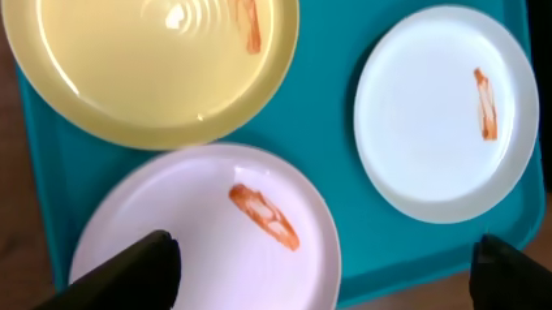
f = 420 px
How far would my fingertips travel in a straight line to get to the plate at <445, 100>?
1) 21.5 cm
2) 30.7 cm
-> 2) 30.7 cm
